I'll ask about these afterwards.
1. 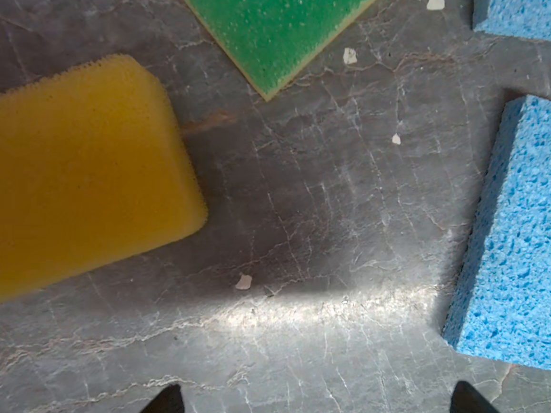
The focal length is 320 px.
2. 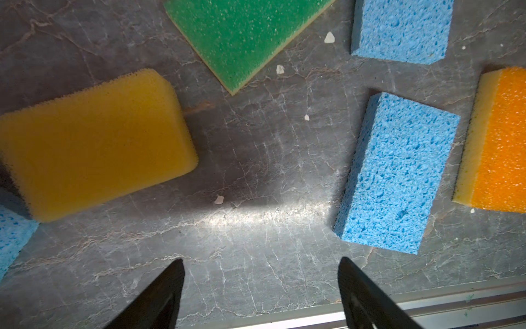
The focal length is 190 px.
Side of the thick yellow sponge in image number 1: left.
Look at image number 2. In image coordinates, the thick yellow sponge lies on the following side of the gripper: left.
